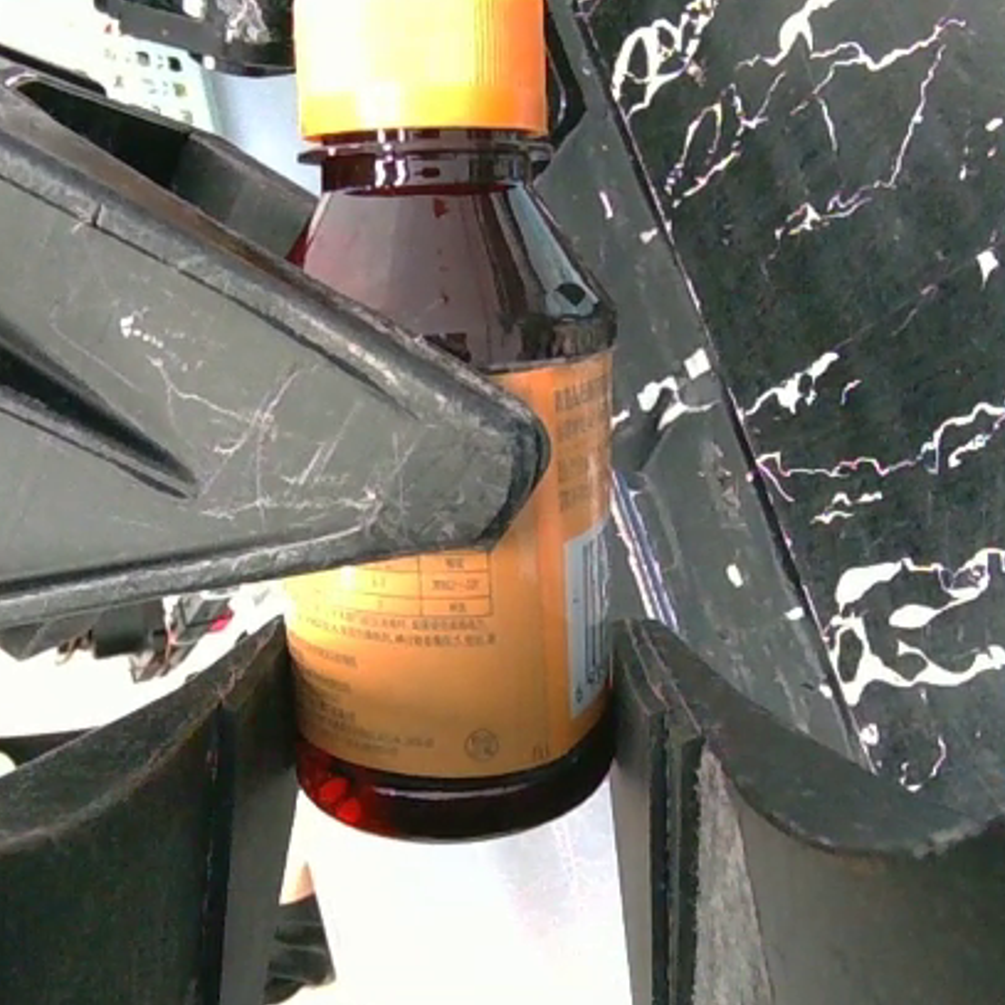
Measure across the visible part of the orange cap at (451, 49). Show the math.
Actual span ≈ 2.7 cm
Endpoints: (297, 53), (544, 47)
Span in pixels = sqrt((544 - 297)^2 + (53 - 47)^2) = 247 px
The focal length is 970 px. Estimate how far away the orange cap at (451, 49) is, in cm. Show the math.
Distance = focal length * actual span / span in pixels = 970 * 2.7 / 247 = 10.6 cm
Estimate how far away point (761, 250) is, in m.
0.311
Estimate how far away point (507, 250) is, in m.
0.105
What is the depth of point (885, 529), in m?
0.286
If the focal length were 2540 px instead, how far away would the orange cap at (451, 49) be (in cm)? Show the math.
Distance = focal length * actual span / span in pixels = 2540 * 2.7 / 247 = 27.8 cm
